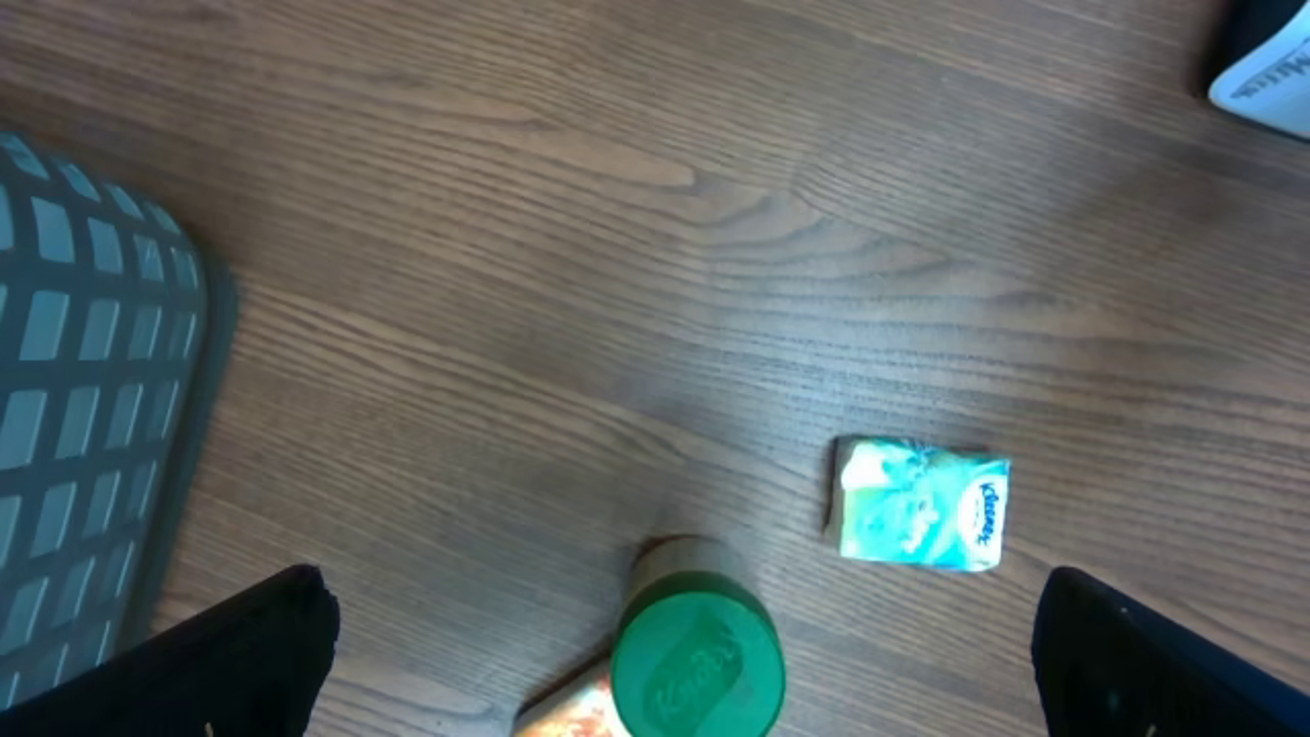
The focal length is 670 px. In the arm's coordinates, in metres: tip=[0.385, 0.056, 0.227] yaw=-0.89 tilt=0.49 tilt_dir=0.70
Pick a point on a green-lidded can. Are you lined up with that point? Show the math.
Green-lidded can: at (699, 668)
Spot straight below the gripper: (660, 453)
Offset right in the image ~ 0.014 m
Offset up in the image ~ -0.070 m
Image right, in the arm's axes = (cos(yaw), sin(yaw)) = (cos(-0.89), sin(-0.89)) = (0.629, -0.777)
Image up, in the arm's axes = (-sin(yaw), cos(yaw)) = (0.777, 0.629)
Move = offset right * image right + offset up * image up = 0.014 * (0.629, -0.777) + (-0.070) * (0.777, 0.629) = (-0.046, -0.055) m
Target = tip + move = (0.385, 0.056) + (-0.046, -0.055) = (0.339, 0.001) m
Distance to move = sqrt((-0.046)**2 + (-0.055)**2) = 0.072 m
Lined up (within 0.02 m)? 0.072 >= 0.02, so no
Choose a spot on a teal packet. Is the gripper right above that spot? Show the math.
Teal packet: at (922, 494)
Spot straight below the gripper: (660, 453)
Offset right in the image ~ 0.116 m
Offset up in the image ~ -0.014 m
Image right, in the arm's axes = (cos(yaw), sin(yaw)) = (cos(-0.89), sin(-0.89)) = (0.629, -0.777)
Image up, in the arm's axes = (-sin(yaw), cos(yaw)) = (0.777, 0.629)
Move = offset right * image right + offset up * image up = 0.116 * (0.629, -0.777) + (-0.014) * (0.777, 0.629) = (0.062, -0.099) m
Target = tip + move = (0.385, 0.056) + (0.062, -0.099) = (0.447, -0.043) m
Distance to move = sqrt(0.062**2 + (-0.099)**2) = 0.117 m
Lined up (within 0.02 m)? 0.117 >= 0.02, so no
